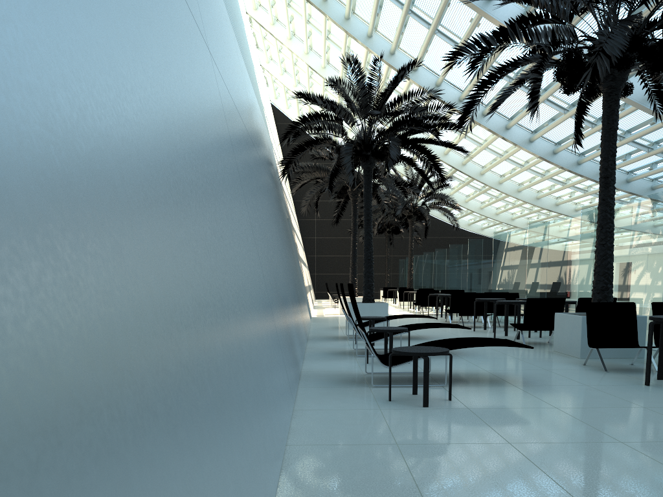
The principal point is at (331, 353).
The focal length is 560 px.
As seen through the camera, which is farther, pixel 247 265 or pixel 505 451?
pixel 247 265

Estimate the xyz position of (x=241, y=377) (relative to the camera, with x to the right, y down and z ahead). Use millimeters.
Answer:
(-457, 123, 2877)

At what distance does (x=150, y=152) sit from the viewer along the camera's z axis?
80.6 inches

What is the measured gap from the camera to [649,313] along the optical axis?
9721 mm

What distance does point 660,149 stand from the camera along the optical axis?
658 inches

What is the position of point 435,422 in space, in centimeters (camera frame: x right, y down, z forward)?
(87, 58, 473)

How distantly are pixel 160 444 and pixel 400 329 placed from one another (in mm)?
6654

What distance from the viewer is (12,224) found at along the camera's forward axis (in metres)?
0.97

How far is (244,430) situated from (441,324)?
23.6 ft

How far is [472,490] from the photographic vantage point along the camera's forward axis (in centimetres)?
318

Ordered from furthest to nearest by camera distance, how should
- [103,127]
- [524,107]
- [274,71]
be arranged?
[274,71]
[524,107]
[103,127]

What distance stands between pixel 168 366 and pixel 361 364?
6.44m

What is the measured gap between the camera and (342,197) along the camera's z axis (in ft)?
67.4

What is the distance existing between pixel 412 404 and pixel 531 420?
1.11m

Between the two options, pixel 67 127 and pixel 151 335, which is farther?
pixel 151 335

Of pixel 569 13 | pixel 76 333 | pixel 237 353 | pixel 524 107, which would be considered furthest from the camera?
pixel 524 107

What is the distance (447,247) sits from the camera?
3893 cm

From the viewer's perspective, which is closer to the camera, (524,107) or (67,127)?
(67,127)

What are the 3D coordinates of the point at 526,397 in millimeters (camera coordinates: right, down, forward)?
(1977, 448, 5717)

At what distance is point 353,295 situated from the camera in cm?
629

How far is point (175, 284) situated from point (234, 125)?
14.6 feet

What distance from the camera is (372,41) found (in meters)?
19.4

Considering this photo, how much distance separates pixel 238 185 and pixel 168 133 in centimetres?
248
